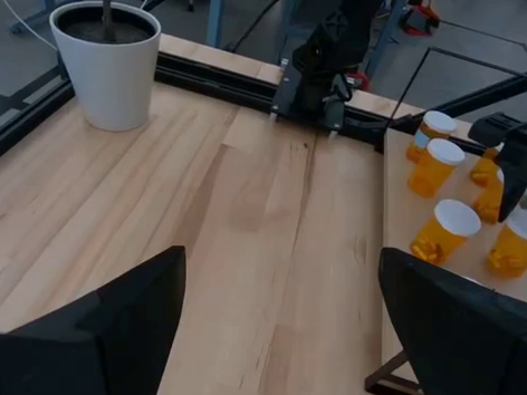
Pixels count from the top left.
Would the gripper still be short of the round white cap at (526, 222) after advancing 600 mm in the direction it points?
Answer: no
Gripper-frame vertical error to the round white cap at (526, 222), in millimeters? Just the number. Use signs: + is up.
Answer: -96
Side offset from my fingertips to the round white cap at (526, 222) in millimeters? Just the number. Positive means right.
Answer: 281
